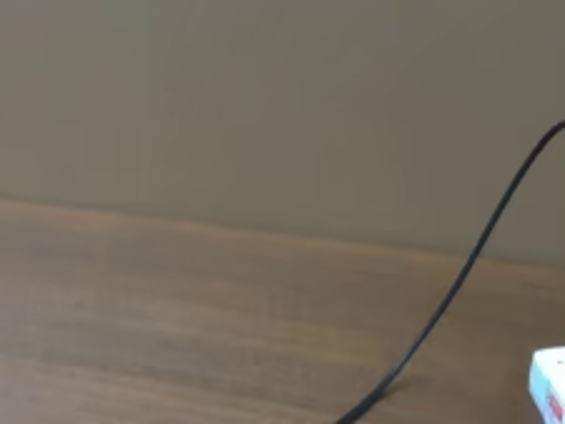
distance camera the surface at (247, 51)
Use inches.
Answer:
24.7 in
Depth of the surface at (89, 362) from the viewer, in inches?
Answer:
19.1 in
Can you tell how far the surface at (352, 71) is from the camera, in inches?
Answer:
23.8 in
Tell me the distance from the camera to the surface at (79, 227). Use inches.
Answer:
26.9 in
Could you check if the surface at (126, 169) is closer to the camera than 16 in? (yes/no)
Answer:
no
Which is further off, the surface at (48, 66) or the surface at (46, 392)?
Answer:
the surface at (48, 66)
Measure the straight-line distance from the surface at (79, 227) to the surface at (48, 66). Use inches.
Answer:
5.4 in
